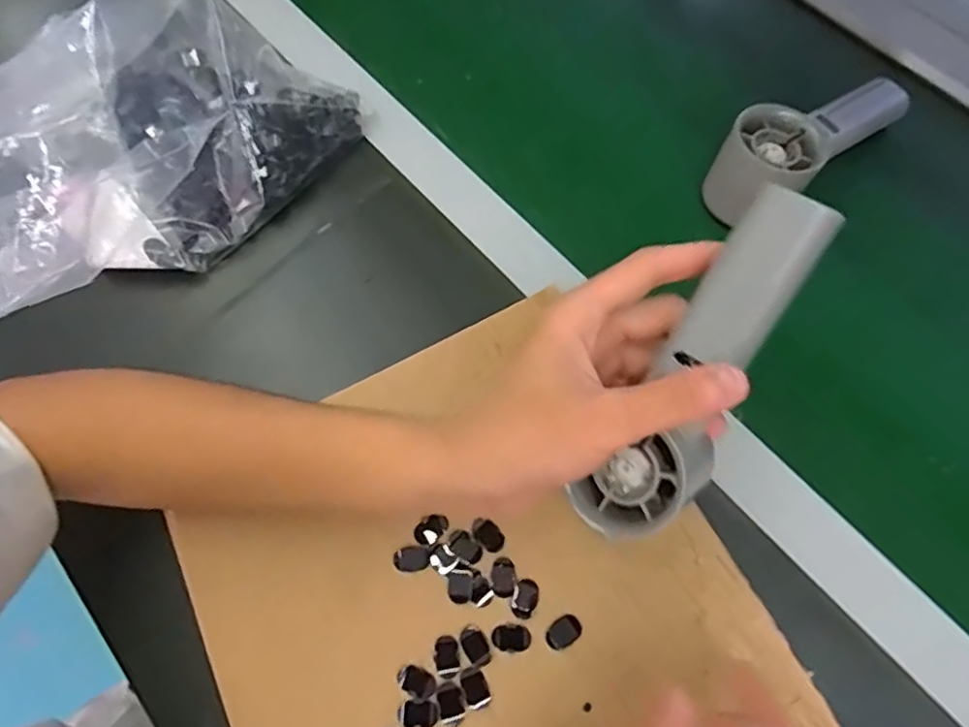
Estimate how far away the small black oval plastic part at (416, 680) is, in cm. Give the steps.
Opposite edges: (400, 669), (433, 693)
Physical size ≈ 2.1 cm
Size in pixels = √((433 − 400)² + (693 − 669)²) = 41 px
Focal length ≈ 630 px
Distance = focal length × physical size / size in pixels = 630 × 2.1 / 41 = 32.3 cm
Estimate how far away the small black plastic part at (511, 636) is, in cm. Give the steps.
Opposite edges: (490, 637), (531, 637)
Physical size ≈ 2.1 cm
Size in pixels = 531 − 490 = 41 px
Distance = focal length × physical size / size in pixels = 630 × 2.1 / 41 = 32.3 cm
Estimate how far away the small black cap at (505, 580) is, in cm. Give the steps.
Opposite edges: (499, 557), (506, 598)
Physical size ≈ 2.2 cm
Size in pixels = √((506 − 499)² + (598 − 557)²) = 42 px
Distance = focal length × physical size / size in pixels = 630 × 2.2 / 42 = 33.0 cm
